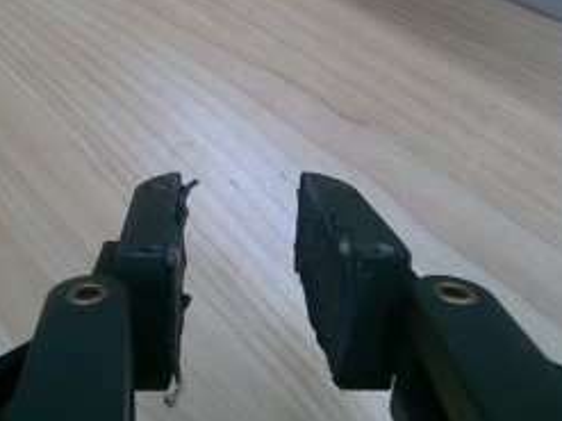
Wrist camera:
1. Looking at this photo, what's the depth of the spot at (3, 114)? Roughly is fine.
19cm
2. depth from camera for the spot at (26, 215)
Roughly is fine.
17cm
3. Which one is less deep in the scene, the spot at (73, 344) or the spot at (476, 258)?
the spot at (73, 344)
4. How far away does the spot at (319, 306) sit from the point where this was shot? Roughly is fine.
9cm
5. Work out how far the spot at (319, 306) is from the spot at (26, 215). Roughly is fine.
13cm
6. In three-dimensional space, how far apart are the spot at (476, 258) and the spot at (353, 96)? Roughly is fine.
7cm
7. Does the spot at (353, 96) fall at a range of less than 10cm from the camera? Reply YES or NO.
NO
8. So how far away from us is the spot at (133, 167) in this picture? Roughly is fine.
18cm
